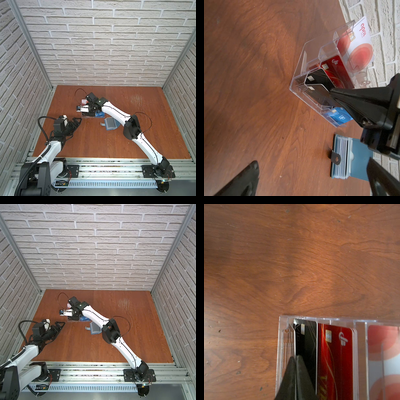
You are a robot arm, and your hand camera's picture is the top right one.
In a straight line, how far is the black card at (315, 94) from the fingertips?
12.7 centimetres.
